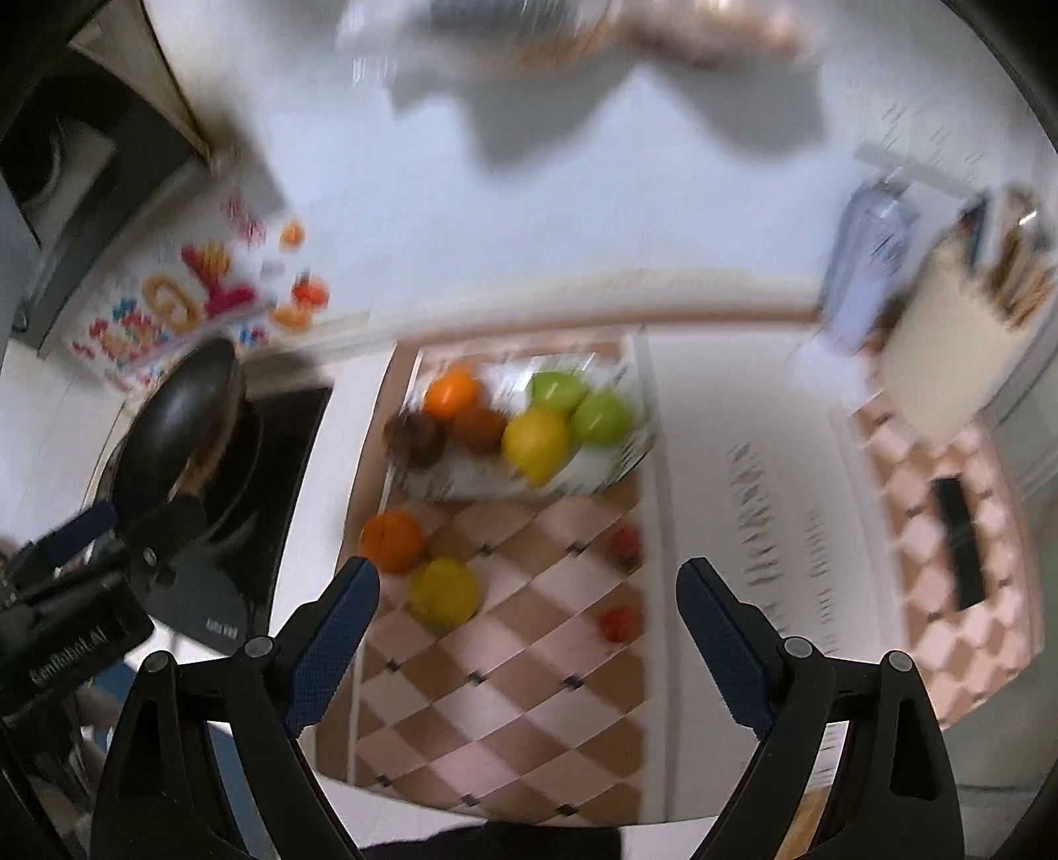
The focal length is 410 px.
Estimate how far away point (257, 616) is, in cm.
37.2
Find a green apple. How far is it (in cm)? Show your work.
Pixel: (604, 416)
Edges: (581, 441), (622, 400)
Apparent size = √((622 − 581)² + (441 − 400)²) = 58 px
Real size ≈ 5.4 cm
Distance from the camera = focal length × real size ÷ apparent size = 410 × 5.4 ÷ 58 = 38.2 cm
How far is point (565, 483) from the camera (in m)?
0.382
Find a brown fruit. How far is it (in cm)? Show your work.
Pixel: (413, 434)
Edges: (385, 440), (444, 440)
Apparent size = 444 − 385 = 59 px
Real size ≈ 5.8 cm
Distance from the camera = focal length × real size ÷ apparent size = 410 × 5.8 ÷ 59 = 40.3 cm
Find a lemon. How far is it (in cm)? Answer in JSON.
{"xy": [442, 593], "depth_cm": 31.6}
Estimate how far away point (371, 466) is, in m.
0.453
